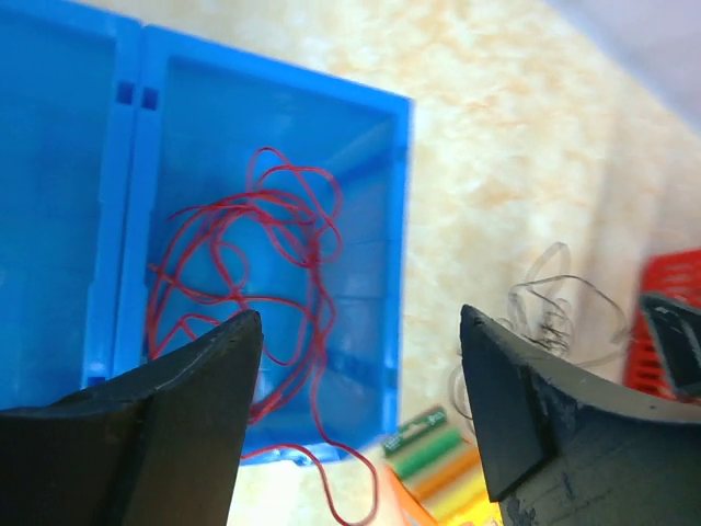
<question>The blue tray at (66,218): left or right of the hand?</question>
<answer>left</answer>
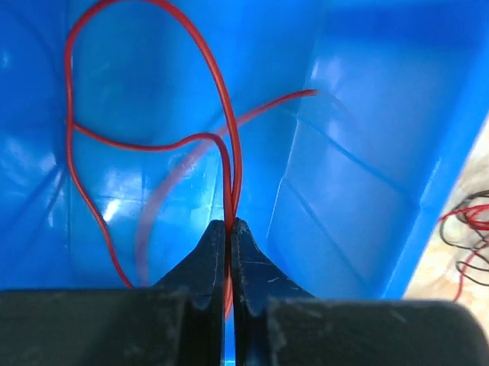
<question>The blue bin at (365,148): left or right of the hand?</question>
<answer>right</answer>
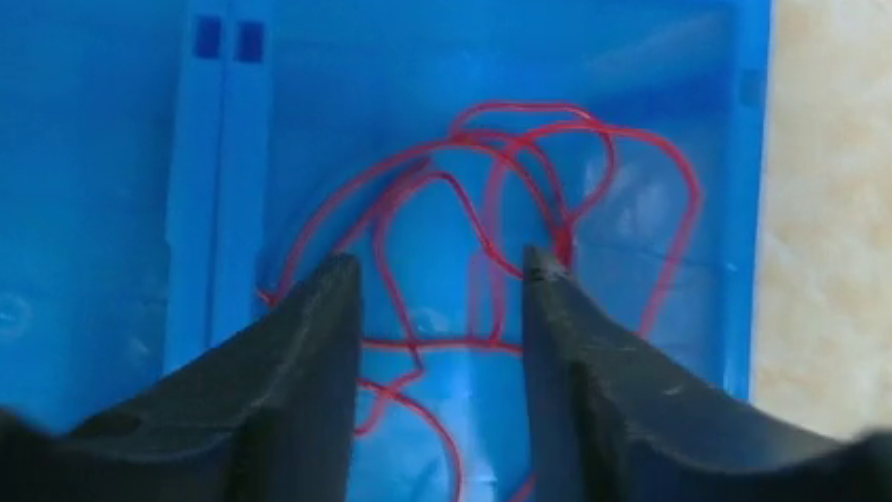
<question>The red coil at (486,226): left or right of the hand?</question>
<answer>right</answer>
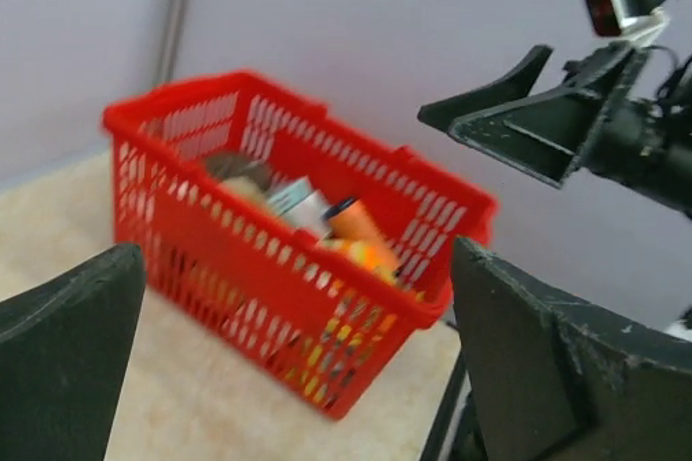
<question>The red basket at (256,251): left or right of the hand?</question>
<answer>left</answer>
